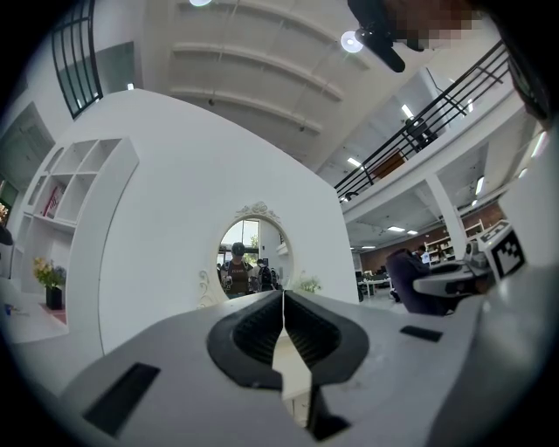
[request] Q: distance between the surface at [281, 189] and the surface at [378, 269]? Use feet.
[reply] 21.8 feet
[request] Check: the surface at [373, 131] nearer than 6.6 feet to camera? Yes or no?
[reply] no
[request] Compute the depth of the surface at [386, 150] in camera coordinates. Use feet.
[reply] 8.4 feet
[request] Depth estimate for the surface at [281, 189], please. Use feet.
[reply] 3.5 feet
